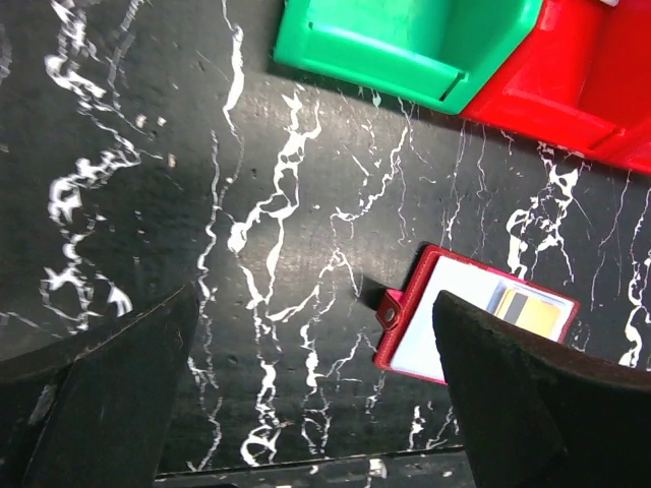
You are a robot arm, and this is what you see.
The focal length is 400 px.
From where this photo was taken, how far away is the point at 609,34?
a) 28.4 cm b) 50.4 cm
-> a
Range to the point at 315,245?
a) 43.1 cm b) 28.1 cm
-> b
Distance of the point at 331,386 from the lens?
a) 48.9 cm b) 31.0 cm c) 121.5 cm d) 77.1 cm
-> b
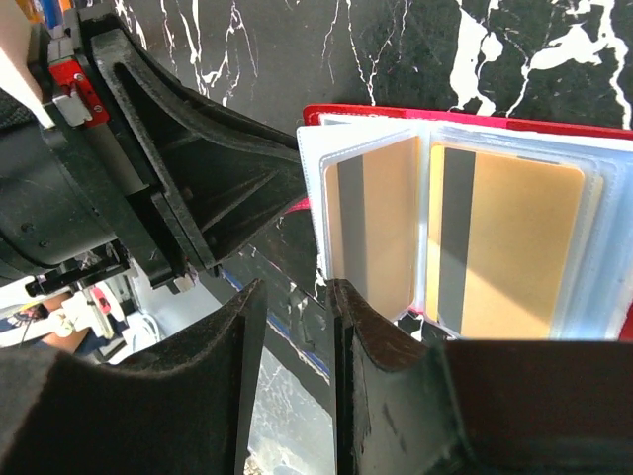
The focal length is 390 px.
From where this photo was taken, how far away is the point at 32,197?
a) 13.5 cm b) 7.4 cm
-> a
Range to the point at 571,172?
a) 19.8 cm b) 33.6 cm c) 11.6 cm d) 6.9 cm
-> c
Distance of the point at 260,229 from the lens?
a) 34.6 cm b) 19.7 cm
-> b
